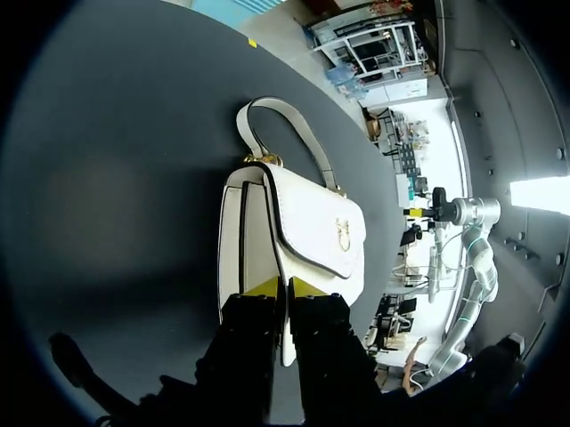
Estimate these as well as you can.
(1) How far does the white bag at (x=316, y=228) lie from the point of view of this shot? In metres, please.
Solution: 0.14
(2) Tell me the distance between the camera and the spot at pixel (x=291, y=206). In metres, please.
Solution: 0.12
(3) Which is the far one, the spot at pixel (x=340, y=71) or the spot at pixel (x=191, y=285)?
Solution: spot at pixel (x=340, y=71)
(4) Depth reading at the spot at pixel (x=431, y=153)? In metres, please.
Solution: 3.82
